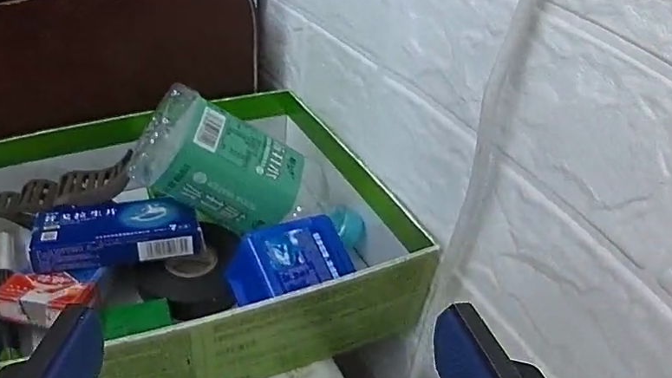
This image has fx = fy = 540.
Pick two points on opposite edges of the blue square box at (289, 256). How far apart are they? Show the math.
True size ≈ 7.2 cm
Endpoints: (225, 275), (341, 241)
Apparent size = √((341 - 225)² + (275 - 241)²) = 121 px
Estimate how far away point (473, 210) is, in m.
0.26
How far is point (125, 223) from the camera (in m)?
0.33
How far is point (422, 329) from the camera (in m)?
0.32
